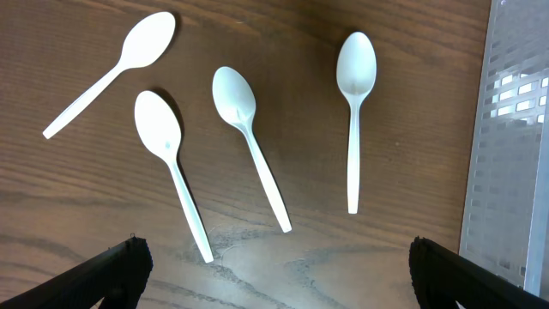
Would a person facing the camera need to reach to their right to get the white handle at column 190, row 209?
Yes
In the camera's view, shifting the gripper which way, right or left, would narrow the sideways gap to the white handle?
Left
